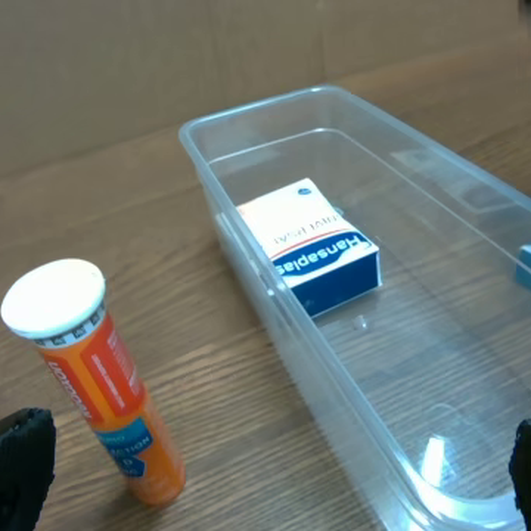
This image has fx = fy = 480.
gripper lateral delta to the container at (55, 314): 2.8 in to the left
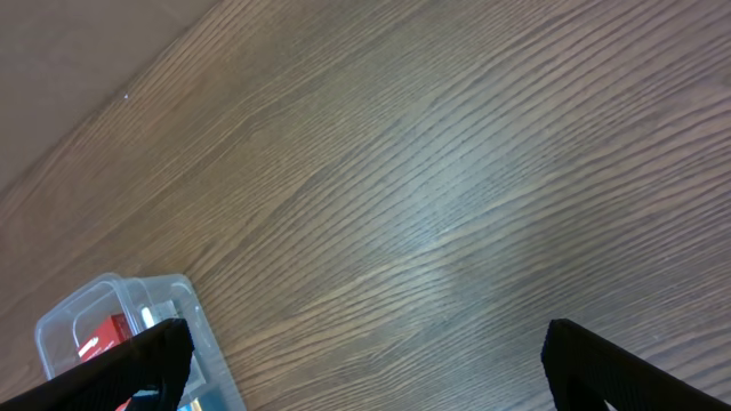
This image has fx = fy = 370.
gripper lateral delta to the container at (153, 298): 8.7 in to the left
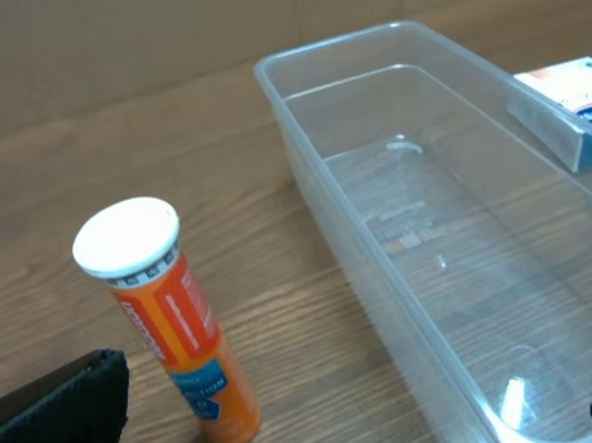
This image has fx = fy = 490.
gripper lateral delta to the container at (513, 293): 3.6 in to the right
